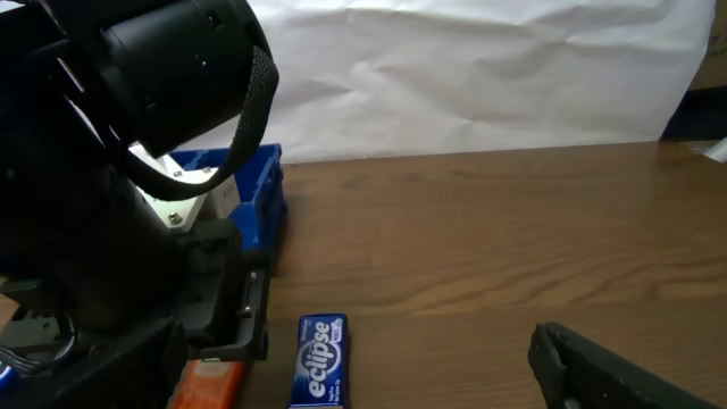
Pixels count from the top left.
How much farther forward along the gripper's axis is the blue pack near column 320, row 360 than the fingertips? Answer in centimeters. roughly 10.4 centimeters
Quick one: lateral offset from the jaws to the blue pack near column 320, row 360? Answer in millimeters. left by 31 millimeters
